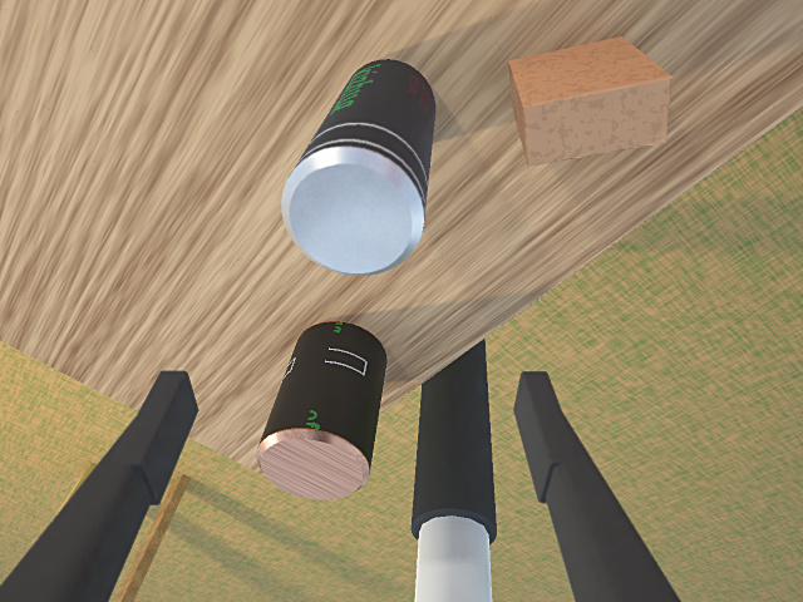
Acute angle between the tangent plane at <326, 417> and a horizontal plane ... 90°
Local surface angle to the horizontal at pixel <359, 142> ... 89°
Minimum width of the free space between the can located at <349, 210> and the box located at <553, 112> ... 4.1 cm
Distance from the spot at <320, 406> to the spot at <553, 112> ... 21.5 cm
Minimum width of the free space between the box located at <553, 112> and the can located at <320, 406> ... 18.7 cm
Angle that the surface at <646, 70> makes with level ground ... 90°
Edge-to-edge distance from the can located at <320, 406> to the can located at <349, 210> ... 13.6 cm
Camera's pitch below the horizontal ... 52°
